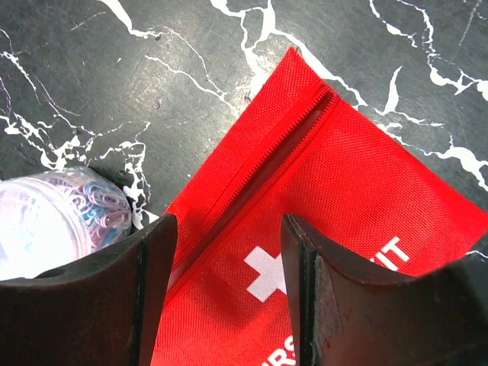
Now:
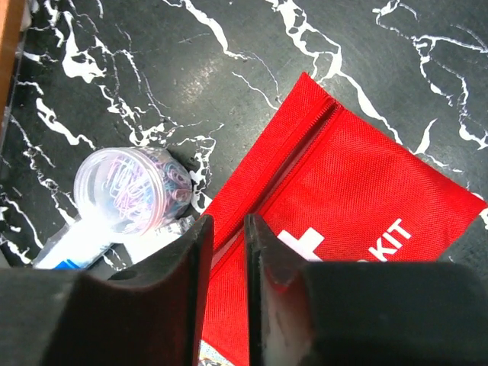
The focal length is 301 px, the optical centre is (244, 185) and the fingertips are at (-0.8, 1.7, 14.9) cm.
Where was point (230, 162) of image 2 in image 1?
[168, 167]
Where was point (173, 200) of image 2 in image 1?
[104, 229]
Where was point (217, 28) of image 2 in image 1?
[114, 3]
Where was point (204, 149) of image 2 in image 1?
[134, 157]
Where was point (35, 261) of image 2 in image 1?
out of view
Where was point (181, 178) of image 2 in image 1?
[110, 198]
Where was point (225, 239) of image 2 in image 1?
[181, 262]
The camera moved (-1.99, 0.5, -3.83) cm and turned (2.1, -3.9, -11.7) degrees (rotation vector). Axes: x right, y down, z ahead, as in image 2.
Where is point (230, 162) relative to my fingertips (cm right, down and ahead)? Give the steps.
In image 1: (168, 167)
Lens distortion: small
Corrected for the turn = (168, 167) rotated by (-2.1, 3.9, 11.7) degrees = (193, 165)
Disparity in x = 193 - 230 = -37 px
Pixels from centre = 193 - 244 = -51 px
Depth = (focal length × move right - pixels from centre × move ahead) / disparity = (301 × (-1.99) - (-51) × (-3.83)) / (-37) = (-598.99 - 195.33) / (-37) = -794.32 / (-37) = 21.5 cm
Right of the camera = (x - centre x) × depth / focal length = (230 - 244) × 21.5 / 301 = -1.0 cm
Down from the camera = (y - centre y) × depth / focal length = (162 - 185) × 21.5 / 301 = -1.6 cm
Offset = (right, down, depth) - fingertips = (-1.0, -1.6, 21.5) - (-0.8, 1.7, 14.9) = (-0.2, -3.3, 6.6) cm
Between the fingers? no
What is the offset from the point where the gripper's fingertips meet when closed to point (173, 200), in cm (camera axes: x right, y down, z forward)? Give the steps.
In image 1: (104, 229)
Lens distortion: small
Corrected for the turn = (104, 229) rotated by (-2.1, 3.9, 11.7) degrees = (121, 212)
Disparity in x = 121 - 173 = -52 px
Pixels from centre = 121 - 244 = -123 px
Depth = (focal length × move right - pixels from centre × move ahead) / disparity = (301 × (-1.99) - (-123) × (-3.83)) / (-52) = (-598.99 - 471.09) / (-52) = -1070.08 / (-52) = 20.6 cm
Right of the camera = (x - centre x) × depth / focal length = (173 - 244) × 20.6 / 301 = -4.9 cm
Down from the camera = (y - centre y) × depth / focal length = (200 - 185) × 20.6 / 301 = 1.0 cm
Offset = (right, down, depth) - fingertips = (-4.9, 1.0, 20.6) - (-0.8, 1.7, 14.9) = (-4.1, -0.7, 5.7) cm
Between the fingers? no
